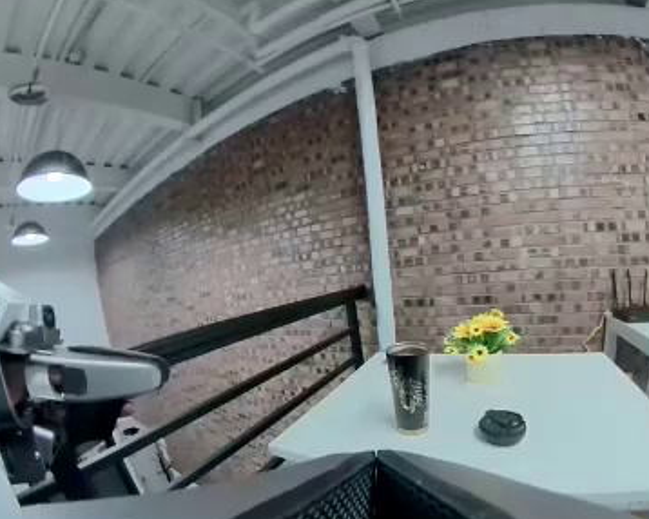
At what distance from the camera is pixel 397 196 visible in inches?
61.60

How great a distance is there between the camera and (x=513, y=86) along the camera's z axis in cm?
118.4

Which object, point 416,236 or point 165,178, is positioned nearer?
point 416,236

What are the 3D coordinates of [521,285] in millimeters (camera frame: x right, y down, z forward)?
(1010, 100, 1180)

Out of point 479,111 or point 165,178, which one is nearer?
point 479,111

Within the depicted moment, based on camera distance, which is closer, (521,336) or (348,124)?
(521,336)

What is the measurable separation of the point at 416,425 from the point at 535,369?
433 mm

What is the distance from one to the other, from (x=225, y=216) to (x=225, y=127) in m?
0.761

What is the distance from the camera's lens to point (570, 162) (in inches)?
40.94

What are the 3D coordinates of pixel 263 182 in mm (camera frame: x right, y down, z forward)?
(-461, -582, 2114)

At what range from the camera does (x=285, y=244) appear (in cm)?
200.9

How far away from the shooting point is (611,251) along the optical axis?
0.911 m

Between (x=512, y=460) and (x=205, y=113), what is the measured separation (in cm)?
323.8

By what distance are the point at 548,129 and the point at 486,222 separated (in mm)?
606

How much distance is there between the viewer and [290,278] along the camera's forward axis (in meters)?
1.987

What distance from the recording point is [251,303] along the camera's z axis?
7.314 ft

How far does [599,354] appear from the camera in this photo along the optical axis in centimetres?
52.4

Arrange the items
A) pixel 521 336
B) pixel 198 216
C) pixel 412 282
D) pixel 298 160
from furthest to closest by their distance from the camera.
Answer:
pixel 198 216 → pixel 298 160 → pixel 412 282 → pixel 521 336

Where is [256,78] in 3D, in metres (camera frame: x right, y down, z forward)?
(-0.613, -1.534, 2.232)

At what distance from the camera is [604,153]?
36.65 inches

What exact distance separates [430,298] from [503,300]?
1.336 feet

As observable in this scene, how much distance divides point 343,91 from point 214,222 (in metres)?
1.483

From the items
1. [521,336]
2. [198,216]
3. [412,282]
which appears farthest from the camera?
[198,216]
